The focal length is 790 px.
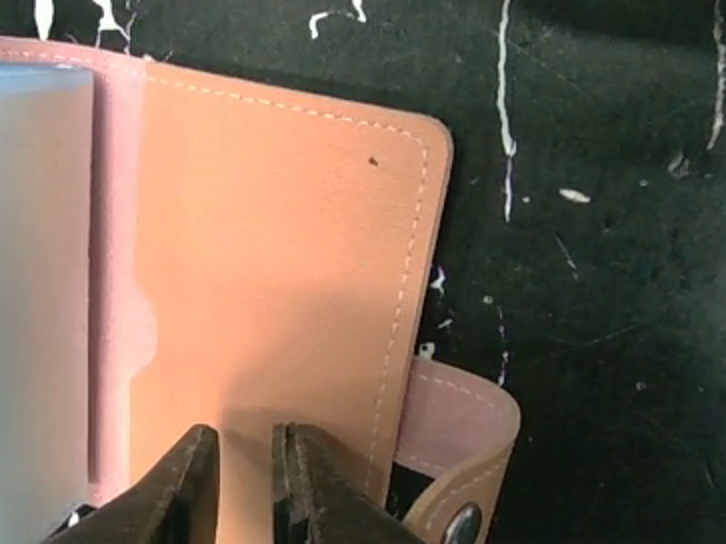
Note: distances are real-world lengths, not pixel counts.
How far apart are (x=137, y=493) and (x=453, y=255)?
6.3 cm

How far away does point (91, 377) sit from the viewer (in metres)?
0.167

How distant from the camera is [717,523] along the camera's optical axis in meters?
0.125

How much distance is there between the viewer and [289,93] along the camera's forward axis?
136 millimetres

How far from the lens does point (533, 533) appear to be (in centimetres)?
13.8

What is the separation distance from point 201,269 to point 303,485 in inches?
2.22

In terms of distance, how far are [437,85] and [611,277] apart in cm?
4.0

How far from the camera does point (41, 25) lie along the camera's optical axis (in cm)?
15.4

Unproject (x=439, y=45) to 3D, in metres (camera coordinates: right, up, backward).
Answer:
(0.011, 0.034, -0.125)

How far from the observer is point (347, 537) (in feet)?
0.287

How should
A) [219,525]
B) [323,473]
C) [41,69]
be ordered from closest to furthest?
1. [323,473]
2. [41,69]
3. [219,525]

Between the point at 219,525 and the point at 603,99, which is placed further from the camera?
the point at 219,525

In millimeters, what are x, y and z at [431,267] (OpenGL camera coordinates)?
(11, 1, -133)

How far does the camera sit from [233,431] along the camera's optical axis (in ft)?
0.511

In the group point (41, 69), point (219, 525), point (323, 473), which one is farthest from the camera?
point (219, 525)

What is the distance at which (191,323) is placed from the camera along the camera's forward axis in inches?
6.02

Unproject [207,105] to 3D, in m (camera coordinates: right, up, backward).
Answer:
(-0.028, 0.029, -0.141)

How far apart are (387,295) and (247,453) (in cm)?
4.7

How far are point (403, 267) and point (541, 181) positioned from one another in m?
0.026

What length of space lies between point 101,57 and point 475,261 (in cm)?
8.0

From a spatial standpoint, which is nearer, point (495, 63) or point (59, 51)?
point (495, 63)

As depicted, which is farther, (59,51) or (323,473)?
(59,51)

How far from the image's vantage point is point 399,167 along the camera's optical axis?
5.14 inches
